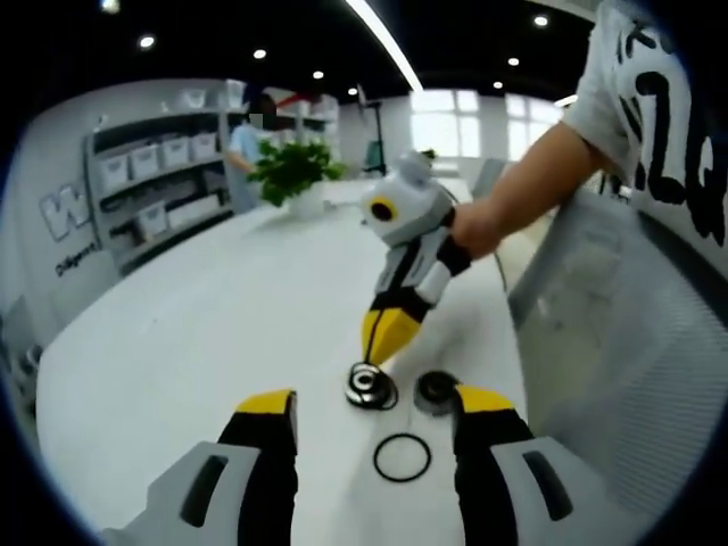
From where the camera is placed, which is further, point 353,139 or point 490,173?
point 353,139

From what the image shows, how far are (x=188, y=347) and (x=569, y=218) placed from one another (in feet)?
1.817

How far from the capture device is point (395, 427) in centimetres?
17.6

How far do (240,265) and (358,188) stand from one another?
1.075m

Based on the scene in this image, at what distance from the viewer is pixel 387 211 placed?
0.218 metres

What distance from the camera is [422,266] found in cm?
19.7

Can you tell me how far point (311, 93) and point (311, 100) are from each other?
0.177 metres

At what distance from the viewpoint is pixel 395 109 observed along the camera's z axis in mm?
4050

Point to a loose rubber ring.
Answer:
(375, 457)

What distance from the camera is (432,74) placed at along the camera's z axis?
3.367 m

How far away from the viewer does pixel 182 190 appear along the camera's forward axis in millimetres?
1944

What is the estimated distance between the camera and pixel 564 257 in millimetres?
238

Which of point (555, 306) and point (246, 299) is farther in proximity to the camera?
point (246, 299)

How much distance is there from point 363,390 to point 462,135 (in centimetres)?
501.5

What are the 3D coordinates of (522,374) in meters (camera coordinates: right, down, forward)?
(0.158, 0.100, 0.200)

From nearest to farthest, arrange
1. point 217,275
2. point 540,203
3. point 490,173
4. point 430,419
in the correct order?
point 430,419, point 540,203, point 217,275, point 490,173

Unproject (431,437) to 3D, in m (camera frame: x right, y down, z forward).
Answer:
(0.051, 0.130, 0.163)

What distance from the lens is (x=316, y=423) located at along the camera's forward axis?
18.2cm
